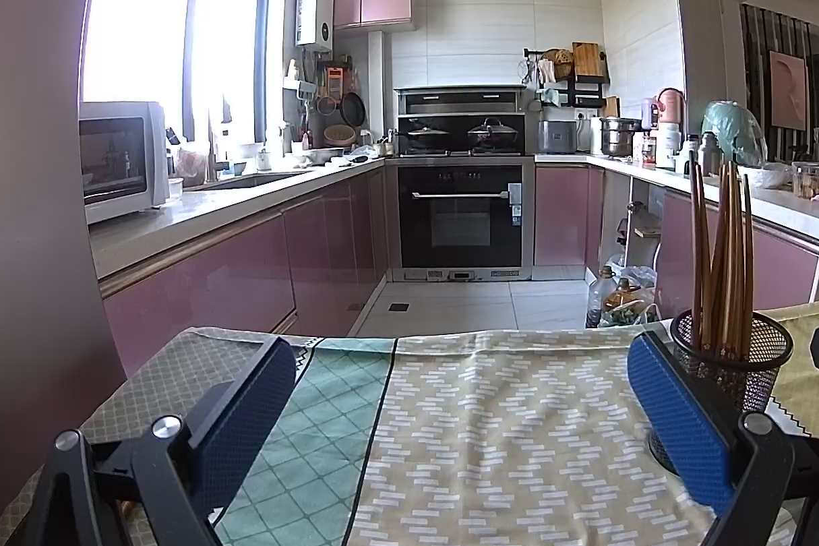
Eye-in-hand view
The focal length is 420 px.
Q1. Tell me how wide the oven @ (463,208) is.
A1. Close to 82.5 centimetres.

